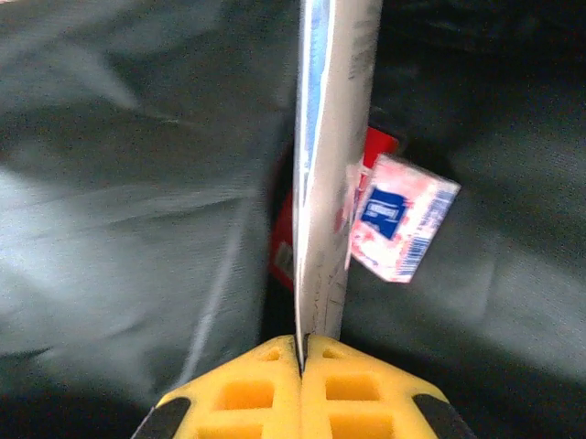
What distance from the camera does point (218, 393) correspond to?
0.065 m

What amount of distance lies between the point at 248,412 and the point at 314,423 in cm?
1.1

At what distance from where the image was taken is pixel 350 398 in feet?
0.237

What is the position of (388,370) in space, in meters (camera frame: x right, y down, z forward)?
(0.019, 0.031, 0.071)

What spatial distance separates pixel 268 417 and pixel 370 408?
17 millimetres

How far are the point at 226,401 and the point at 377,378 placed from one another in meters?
0.029

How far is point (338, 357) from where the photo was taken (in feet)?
0.259

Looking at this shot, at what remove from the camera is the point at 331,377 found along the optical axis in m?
0.070

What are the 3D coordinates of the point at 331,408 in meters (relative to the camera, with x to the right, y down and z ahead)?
(0.006, 0.032, 0.059)

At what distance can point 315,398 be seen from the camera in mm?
62

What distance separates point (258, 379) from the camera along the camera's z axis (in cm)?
7.1

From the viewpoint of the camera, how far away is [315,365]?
7.4 centimetres

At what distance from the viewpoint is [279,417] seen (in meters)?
0.057
